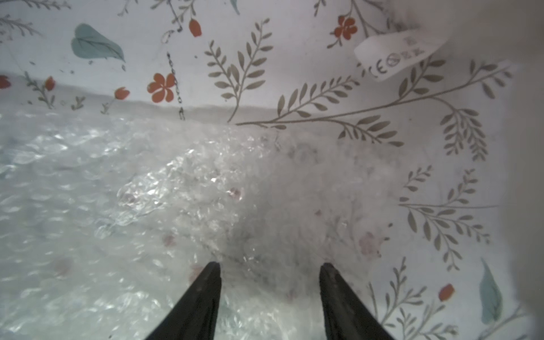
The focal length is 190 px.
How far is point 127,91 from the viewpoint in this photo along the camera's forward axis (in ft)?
0.36

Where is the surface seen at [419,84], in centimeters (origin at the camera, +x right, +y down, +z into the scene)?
(8.5, -4.3, 10.8)

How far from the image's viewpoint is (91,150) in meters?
0.11

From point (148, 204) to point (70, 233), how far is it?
48 millimetres

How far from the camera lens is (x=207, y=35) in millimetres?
111

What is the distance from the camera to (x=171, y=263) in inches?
4.22

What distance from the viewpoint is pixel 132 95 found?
11.0 cm

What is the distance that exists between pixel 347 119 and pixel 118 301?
162 millimetres

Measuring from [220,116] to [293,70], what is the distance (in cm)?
4.9

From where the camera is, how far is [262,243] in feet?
0.35

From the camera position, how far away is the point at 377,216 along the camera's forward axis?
0.350ft

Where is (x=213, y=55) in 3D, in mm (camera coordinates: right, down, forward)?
(-33, -60, 110)

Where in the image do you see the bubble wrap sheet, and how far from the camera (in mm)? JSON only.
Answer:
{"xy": [87, 206], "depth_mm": 108}

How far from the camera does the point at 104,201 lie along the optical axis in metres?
0.11

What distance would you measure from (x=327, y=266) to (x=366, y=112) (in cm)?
8.0
